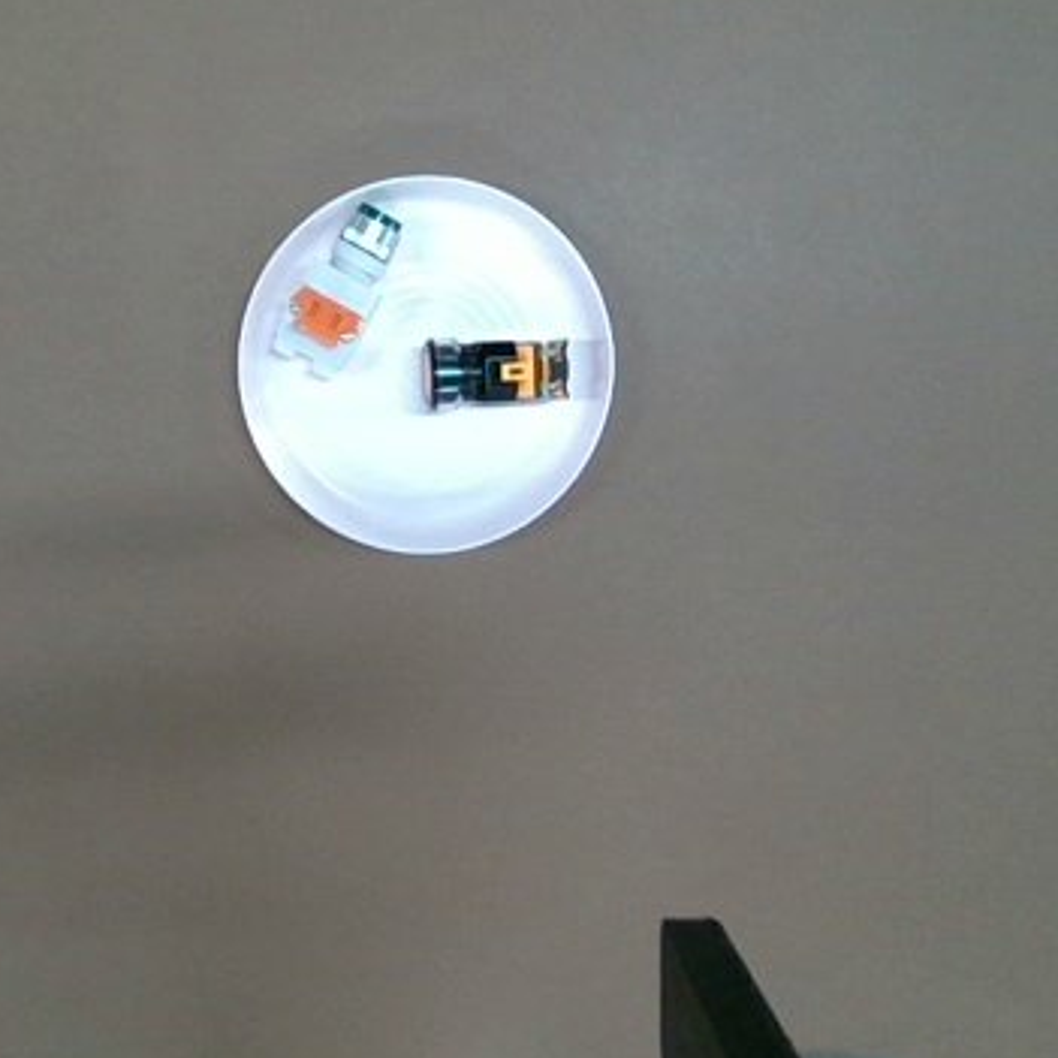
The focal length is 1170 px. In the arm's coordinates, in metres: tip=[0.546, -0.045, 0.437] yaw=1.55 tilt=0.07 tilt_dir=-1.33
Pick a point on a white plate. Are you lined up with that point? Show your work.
White plate: at (402, 477)
Where the gripper would land: (418, 524)
Error right in the picture ≈ -0.008 m
Error up in the picture ≈ 0.023 m
Picture right, in the arm's axes = (cos(yaw), sin(yaw)) = (cos(1.55), sin(1.55)) = (0.021, 1.000)
Picture up, in the arm's axes = (-sin(yaw), cos(yaw)) = (-1.000, 0.021)
Move = error right × picture right + error up × picture up = -0.008 × (0.021, 1.000) + 0.023 × (-1.000, 0.021) = (-0.023, -0.008) m
Target = tip + move = (0.546, -0.045) + (-0.023, -0.008) = (0.523, -0.053) m
Length of the move = √((-0.023)² + (-0.008)²) = 0.024 m
Lined up (within 0.02 m)? 0.024 ≥ 0.02, so no
